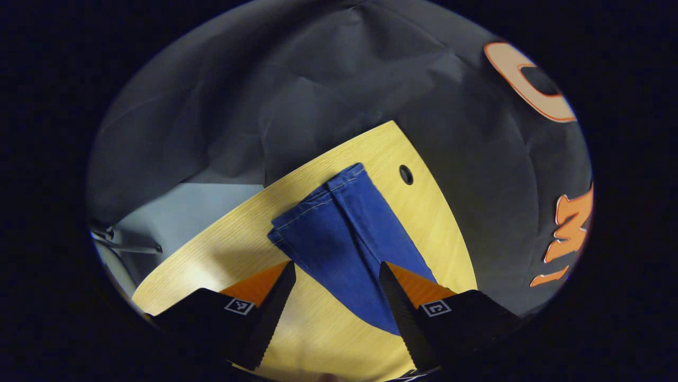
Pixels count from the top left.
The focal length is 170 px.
What is the distance between the camera and the table near (223, 250)? Tell me briefly. Around 15.0 centimetres.
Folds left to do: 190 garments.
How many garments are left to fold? There are 190 garments left to fold.
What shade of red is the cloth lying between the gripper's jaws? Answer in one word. Blue
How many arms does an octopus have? An octopus has eight arms.
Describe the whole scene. A gripper with two black and orange jaws reaches over a light wooden table with some cloth on it. Behind the table is a dark, creased backdrop with large orange-edged letters on the right. The view is round, with black around the edges.
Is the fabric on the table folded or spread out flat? The fabric looks folded into a narrow shape.
